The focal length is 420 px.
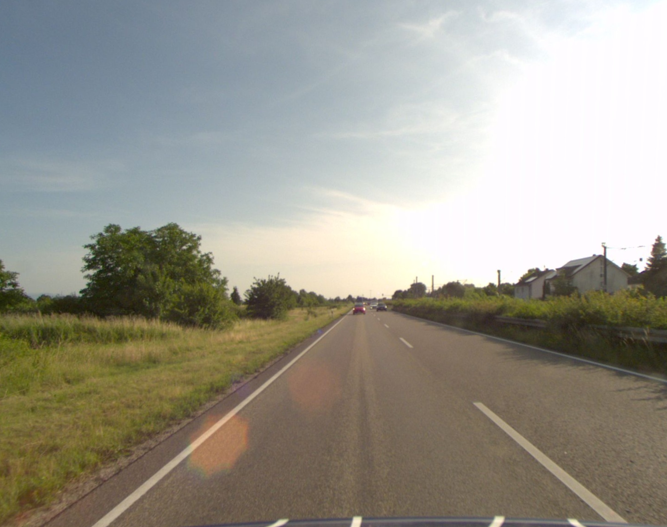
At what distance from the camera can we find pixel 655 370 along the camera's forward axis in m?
7.89

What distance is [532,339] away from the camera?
14.0m

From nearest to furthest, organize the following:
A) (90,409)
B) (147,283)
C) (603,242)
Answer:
(90,409) → (147,283) → (603,242)

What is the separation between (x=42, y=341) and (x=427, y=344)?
17.7 metres

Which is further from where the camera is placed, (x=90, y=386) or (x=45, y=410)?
(x=90, y=386)

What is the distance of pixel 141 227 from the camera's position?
42684 mm

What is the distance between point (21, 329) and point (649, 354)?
23882 mm

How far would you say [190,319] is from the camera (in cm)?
3093

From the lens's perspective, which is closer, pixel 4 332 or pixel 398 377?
pixel 398 377

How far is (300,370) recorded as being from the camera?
10.5 metres

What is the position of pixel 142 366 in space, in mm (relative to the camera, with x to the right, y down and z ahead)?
(-6174, 3404, 13821)

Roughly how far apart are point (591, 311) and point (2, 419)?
537 inches

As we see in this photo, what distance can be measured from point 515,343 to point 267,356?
350 inches

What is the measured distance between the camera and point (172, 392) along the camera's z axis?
26.7 ft

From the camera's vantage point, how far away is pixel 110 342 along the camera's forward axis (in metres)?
22.0

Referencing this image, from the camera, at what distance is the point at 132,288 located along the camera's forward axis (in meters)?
38.1

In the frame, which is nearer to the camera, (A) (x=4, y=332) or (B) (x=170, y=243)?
(A) (x=4, y=332)

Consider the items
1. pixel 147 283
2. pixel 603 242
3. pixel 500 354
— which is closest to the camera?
pixel 500 354

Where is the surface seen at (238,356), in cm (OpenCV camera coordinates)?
(-316, 319, 1412)

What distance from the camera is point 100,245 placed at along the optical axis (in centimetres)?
3800

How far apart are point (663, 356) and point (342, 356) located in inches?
324

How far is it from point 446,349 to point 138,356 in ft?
36.1

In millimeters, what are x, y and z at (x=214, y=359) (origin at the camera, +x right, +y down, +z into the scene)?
(-3992, 3284, 14268)
